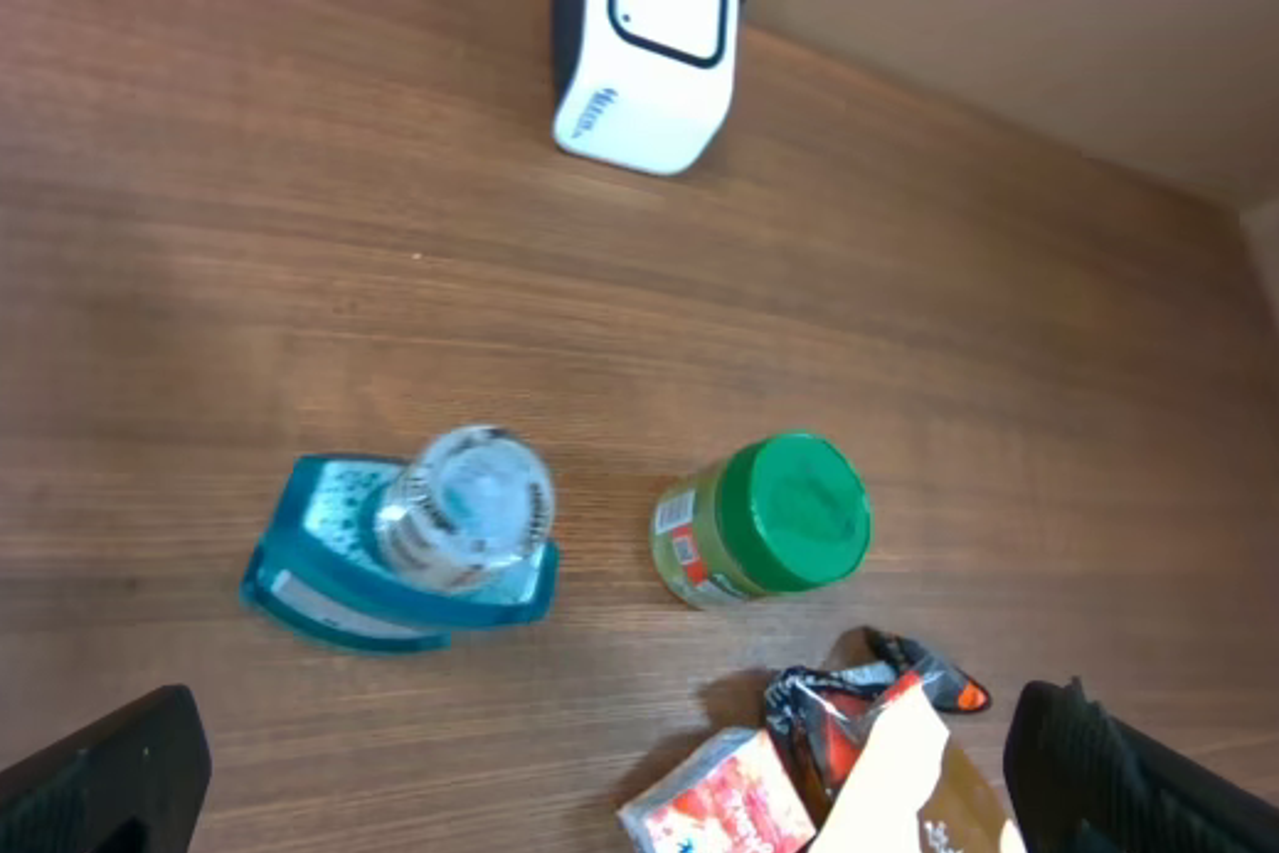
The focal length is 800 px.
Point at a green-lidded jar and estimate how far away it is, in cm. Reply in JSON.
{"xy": [765, 518], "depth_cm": 31.9}
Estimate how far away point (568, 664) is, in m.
0.350
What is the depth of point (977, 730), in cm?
45.0
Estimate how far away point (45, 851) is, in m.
0.069
